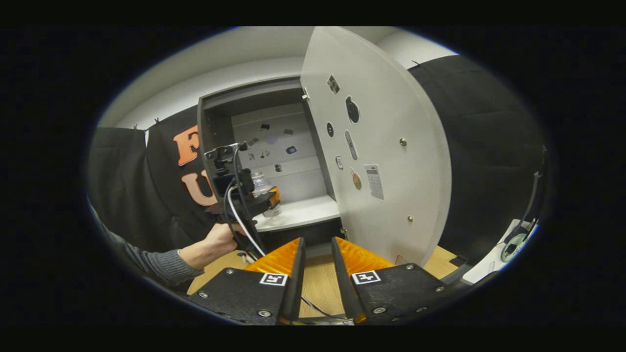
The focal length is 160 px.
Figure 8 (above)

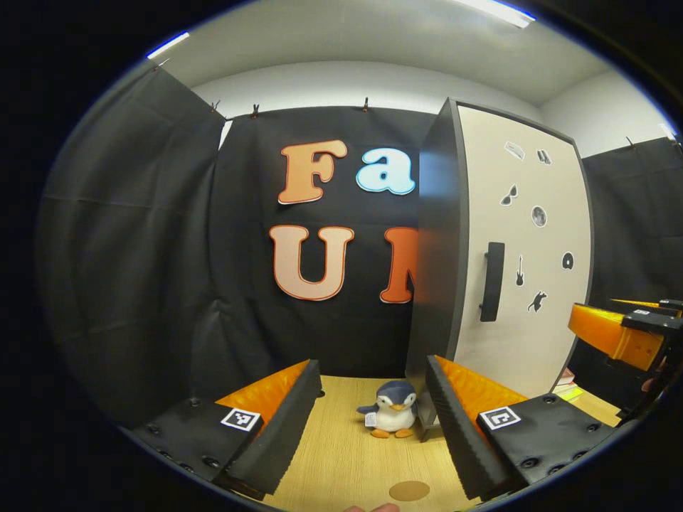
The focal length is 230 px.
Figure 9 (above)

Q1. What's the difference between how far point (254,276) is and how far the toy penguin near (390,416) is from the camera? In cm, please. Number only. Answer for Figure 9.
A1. 43.9

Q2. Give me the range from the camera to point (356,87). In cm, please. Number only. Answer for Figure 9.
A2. 87.3

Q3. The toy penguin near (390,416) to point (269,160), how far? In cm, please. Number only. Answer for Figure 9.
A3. 110.1

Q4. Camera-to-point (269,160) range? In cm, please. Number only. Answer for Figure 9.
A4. 86.2

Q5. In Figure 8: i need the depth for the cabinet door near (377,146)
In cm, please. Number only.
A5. 19.2

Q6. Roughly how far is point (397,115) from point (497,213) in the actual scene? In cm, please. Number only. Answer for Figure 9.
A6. 84.5

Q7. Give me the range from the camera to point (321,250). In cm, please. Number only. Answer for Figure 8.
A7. 68.9

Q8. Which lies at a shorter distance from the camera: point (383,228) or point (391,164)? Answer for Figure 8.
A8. point (391,164)

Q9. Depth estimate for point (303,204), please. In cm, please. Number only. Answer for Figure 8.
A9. 78.1

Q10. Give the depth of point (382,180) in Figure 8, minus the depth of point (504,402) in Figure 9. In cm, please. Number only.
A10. 14.1

